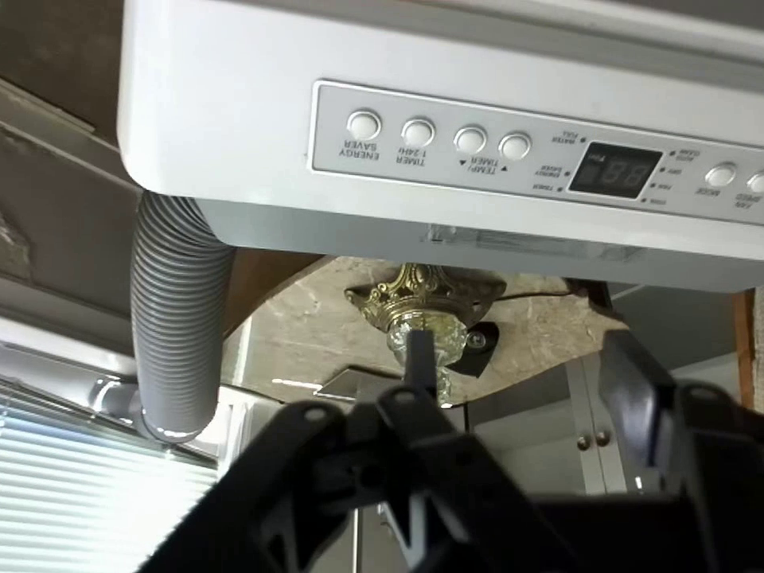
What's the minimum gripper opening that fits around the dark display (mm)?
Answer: 27mm
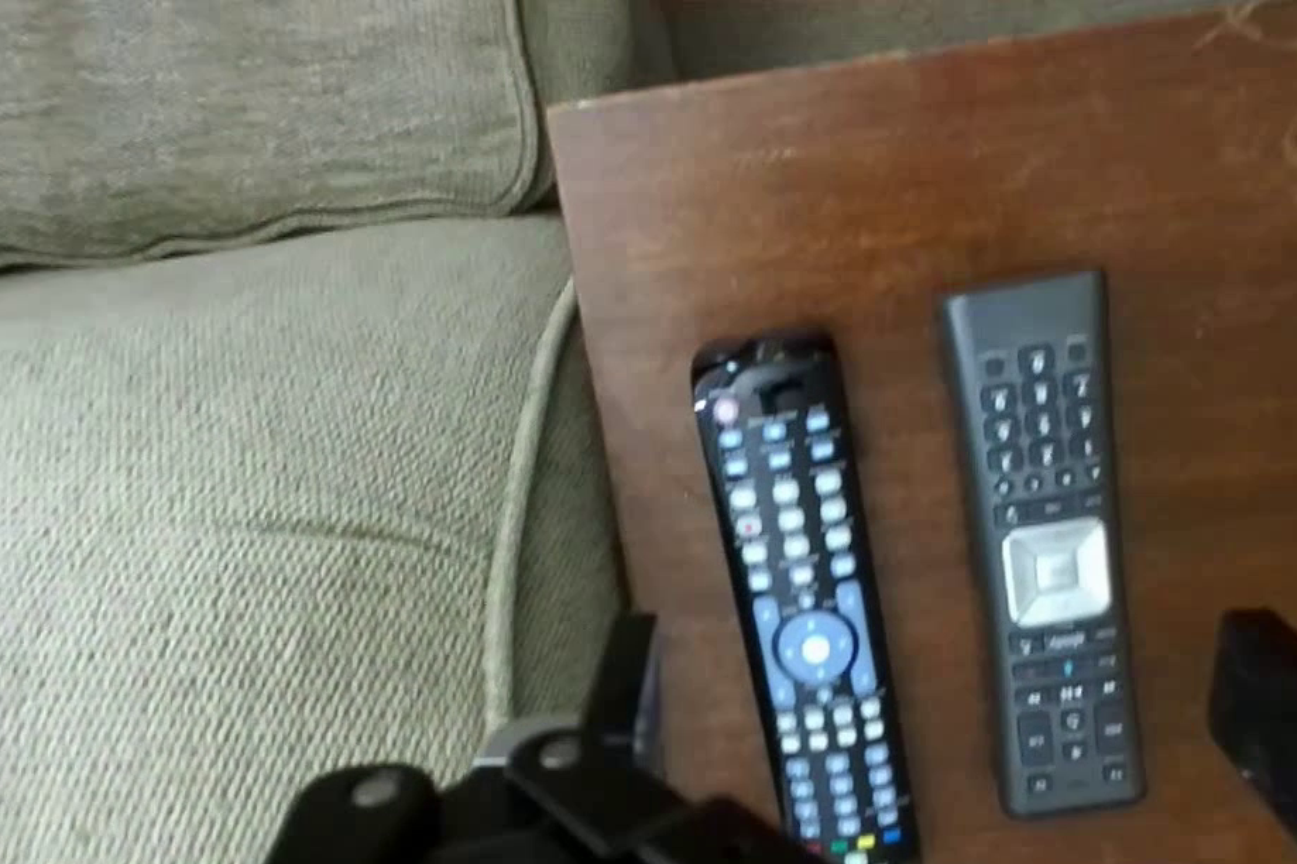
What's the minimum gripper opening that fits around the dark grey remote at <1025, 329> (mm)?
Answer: 46mm
